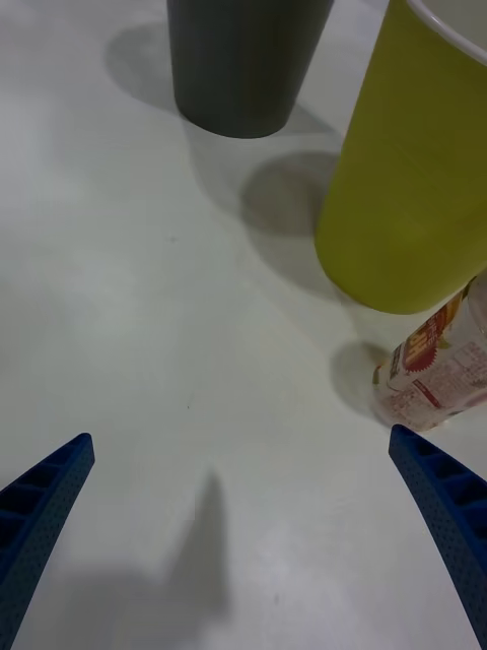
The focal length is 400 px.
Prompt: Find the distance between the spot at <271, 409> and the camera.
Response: The spot at <271, 409> sits about 32.7 cm away.

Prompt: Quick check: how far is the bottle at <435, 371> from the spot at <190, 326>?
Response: The distance is about 19.7 cm.

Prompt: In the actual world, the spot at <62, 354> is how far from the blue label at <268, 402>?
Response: I can't find the blue label in this picture.

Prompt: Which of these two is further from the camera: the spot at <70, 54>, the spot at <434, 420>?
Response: The spot at <70, 54> is the farther one.

